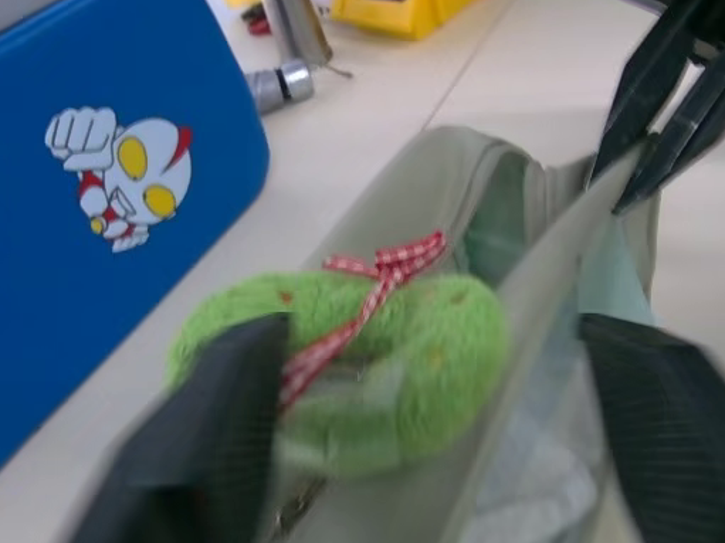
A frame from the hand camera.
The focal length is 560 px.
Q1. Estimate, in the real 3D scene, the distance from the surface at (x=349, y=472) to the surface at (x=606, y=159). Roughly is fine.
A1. Roughly 12 cm

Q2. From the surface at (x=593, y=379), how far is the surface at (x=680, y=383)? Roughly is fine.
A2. Roughly 3 cm

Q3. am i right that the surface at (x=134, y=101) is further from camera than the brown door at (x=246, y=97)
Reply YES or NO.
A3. Not visible

